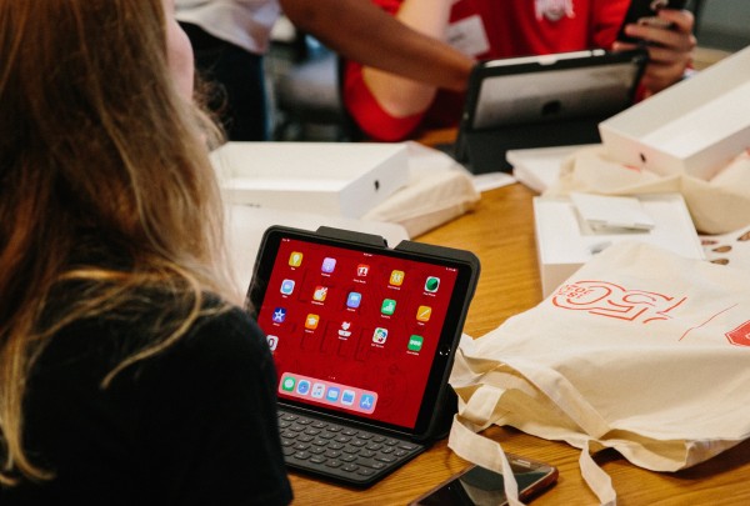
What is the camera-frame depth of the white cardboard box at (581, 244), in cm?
208.6
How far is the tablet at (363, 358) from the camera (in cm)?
176.8
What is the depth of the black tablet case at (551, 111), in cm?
251.6
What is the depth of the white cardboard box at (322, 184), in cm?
226.9
